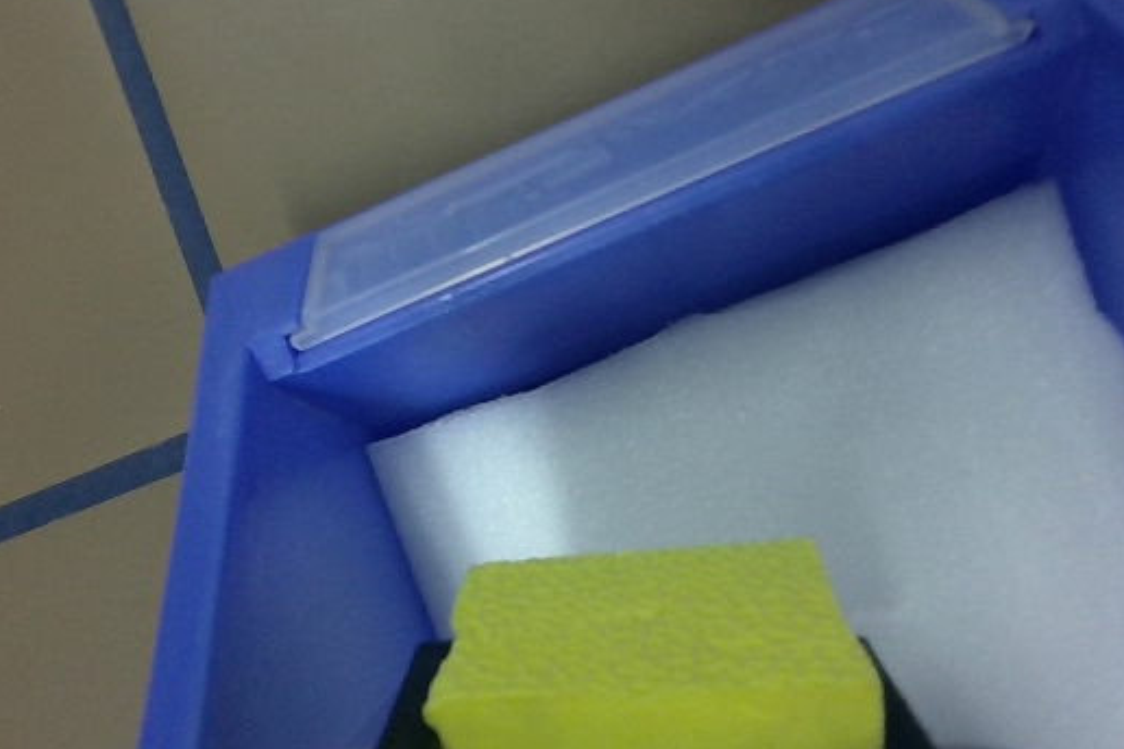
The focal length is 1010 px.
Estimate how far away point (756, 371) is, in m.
0.241
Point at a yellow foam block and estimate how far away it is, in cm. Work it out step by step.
Position in the image: (656, 702)
Edges: (430, 697), (881, 697)
Size in pixels = 881 − 430 = 451 px
Real size ≈ 5.2 cm
Distance from the camera = focal length × real size ÷ size in pixels = 1010 × 5.2 ÷ 451 = 11.6 cm
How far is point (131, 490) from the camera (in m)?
0.293
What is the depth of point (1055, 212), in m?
0.229
